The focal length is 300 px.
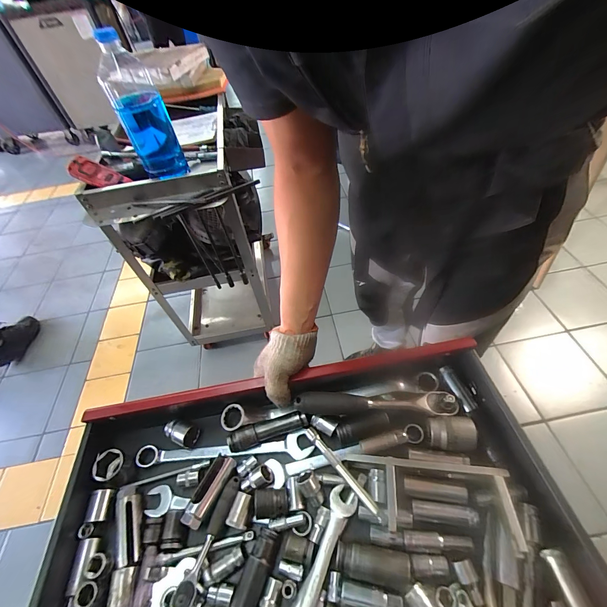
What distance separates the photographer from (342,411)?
45.6 centimetres

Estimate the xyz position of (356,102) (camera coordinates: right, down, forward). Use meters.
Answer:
(0.044, -0.165, 0.247)

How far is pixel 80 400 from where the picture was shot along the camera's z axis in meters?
1.28

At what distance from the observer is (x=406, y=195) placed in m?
0.45

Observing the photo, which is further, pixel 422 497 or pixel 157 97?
pixel 157 97

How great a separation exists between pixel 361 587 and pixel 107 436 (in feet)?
1.30

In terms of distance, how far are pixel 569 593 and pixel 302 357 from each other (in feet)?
1.25

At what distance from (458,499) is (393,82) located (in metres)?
0.45

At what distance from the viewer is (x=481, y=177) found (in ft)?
1.26

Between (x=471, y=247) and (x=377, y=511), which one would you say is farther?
(x=471, y=247)

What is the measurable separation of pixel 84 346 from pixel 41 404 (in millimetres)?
298

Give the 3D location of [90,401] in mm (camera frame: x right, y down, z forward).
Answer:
(-915, 421, 1289)

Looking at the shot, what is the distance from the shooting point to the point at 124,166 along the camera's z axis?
0.77 m

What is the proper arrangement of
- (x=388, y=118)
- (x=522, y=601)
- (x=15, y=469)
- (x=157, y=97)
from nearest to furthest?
(x=388, y=118)
(x=522, y=601)
(x=157, y=97)
(x=15, y=469)

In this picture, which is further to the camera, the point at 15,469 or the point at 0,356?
the point at 0,356

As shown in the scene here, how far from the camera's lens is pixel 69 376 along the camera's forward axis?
1.36 meters

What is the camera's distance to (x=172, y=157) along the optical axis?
713 mm

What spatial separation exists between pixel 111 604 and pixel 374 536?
1.012 ft

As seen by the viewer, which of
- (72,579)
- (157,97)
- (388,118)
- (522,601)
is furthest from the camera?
(157,97)

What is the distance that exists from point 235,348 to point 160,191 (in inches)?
34.19

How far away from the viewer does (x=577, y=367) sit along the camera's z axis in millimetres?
1113

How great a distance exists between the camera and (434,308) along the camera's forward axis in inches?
22.59

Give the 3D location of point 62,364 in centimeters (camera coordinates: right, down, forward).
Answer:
(-111.0, 28.1, 137.9)
